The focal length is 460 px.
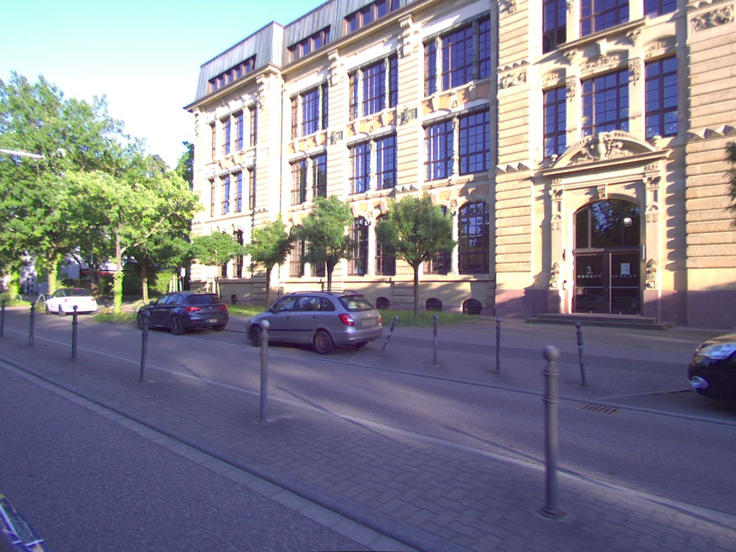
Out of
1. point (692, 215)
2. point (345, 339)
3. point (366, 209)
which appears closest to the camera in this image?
point (345, 339)

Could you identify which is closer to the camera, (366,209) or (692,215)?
(692,215)

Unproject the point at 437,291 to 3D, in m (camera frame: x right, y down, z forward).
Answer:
(3.59, 0.80, 23.85)

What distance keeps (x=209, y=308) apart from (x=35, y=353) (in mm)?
6228

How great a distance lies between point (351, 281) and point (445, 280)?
21.1ft

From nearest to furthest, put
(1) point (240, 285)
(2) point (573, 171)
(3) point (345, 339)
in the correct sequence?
(3) point (345, 339), (2) point (573, 171), (1) point (240, 285)

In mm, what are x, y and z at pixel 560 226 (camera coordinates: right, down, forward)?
(8120, -2020, 19460)

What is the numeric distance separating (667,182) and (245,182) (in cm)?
2662

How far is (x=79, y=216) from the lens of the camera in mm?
23515

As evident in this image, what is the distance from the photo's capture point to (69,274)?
6362 centimetres

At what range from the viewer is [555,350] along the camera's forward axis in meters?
11.0

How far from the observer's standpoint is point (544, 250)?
65.7ft

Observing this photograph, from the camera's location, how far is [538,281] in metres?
20.1

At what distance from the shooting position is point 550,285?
63.1 feet

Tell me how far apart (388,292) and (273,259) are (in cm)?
662

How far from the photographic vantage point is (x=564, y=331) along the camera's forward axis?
49.8 ft

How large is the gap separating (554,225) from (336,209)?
950 centimetres

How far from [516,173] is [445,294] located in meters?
6.63

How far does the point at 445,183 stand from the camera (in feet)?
78.0

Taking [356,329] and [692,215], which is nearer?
[356,329]

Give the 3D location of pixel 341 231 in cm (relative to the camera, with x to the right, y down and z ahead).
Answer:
(-122, -197, 2078)

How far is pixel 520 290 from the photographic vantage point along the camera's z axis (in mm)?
20474
